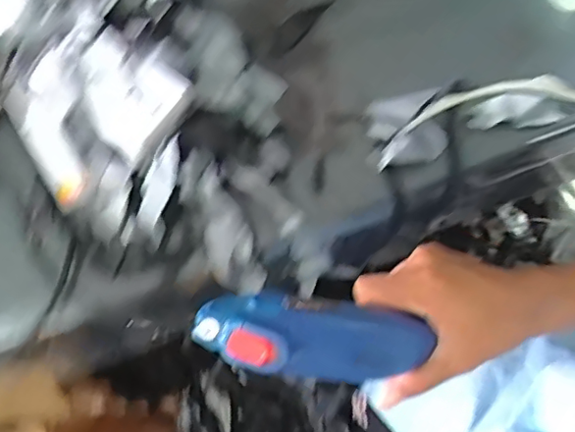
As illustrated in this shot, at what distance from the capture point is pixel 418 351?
0.333m

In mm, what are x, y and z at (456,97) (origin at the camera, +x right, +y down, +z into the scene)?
(144, -101, 490)

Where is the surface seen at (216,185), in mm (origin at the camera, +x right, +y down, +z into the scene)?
(-57, -25, 459)

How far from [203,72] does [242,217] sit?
0.460 feet

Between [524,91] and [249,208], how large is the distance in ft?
0.833

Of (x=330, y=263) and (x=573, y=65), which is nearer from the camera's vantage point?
(x=330, y=263)

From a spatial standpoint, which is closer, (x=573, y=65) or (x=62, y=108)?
(x=62, y=108)

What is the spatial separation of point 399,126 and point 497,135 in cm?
8.4

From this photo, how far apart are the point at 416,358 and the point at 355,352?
4.4 centimetres

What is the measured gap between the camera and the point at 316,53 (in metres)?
1.322

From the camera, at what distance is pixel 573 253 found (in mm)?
1171

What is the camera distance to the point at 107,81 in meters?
0.491

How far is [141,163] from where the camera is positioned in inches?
18.60

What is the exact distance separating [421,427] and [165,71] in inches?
15.35

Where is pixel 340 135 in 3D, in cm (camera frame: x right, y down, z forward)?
(4.7, -7.0, 50.1)

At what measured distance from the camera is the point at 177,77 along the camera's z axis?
47.1 cm

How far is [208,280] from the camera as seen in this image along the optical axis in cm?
45.4

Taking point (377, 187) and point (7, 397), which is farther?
point (7, 397)

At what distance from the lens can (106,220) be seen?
465mm

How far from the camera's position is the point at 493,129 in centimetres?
48.9

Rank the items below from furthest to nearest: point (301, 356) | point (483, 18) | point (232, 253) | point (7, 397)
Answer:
point (483, 18) > point (7, 397) > point (232, 253) > point (301, 356)

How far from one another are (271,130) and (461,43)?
33.35 inches

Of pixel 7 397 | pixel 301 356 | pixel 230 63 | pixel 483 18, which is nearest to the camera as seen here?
pixel 301 356
